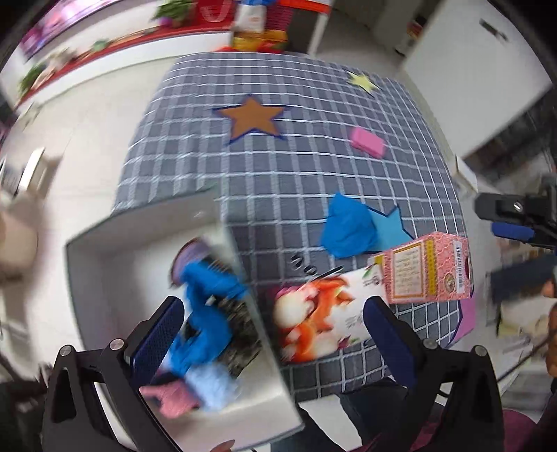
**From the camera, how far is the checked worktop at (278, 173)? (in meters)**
0.338

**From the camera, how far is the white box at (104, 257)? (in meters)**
0.245

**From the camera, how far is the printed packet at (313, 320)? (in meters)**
0.223

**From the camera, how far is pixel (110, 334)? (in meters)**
0.200

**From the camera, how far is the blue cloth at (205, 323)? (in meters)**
0.183

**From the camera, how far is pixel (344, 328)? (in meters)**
0.225

